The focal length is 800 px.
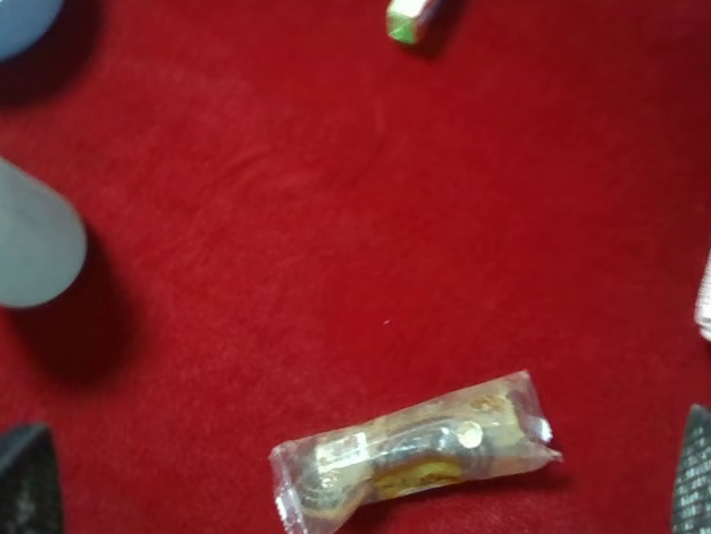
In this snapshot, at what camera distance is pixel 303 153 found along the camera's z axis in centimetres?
45.3

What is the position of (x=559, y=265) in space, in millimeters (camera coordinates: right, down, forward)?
(107, -1, 425)

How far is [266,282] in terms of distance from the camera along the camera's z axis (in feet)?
1.445

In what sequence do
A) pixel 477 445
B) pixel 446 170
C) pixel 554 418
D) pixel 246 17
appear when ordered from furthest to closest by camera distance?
pixel 246 17 → pixel 446 170 → pixel 554 418 → pixel 477 445

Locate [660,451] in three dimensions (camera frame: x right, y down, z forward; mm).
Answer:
(150, 90, 402)

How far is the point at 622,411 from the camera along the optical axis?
408mm

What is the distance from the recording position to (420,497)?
0.410m

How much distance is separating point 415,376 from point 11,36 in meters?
0.301

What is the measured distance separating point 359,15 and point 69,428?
0.282 metres

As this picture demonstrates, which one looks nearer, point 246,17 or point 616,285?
point 616,285

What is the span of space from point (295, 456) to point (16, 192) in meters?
0.182

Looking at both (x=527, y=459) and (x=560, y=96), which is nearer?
(x=527, y=459)

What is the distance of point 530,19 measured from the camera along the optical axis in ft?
1.493

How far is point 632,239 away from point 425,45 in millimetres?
156

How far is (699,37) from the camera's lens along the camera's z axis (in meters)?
0.442

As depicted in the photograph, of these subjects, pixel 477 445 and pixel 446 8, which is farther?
pixel 446 8

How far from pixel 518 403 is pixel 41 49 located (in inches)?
13.50

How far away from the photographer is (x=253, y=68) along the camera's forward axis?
467 millimetres

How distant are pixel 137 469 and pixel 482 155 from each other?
0.822 ft

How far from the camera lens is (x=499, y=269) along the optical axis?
0.428 meters

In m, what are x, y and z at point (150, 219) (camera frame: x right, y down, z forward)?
(-0.116, -0.027, 0.455)

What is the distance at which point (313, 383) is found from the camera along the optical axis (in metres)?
0.427

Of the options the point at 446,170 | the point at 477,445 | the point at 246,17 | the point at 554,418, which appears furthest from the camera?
the point at 246,17
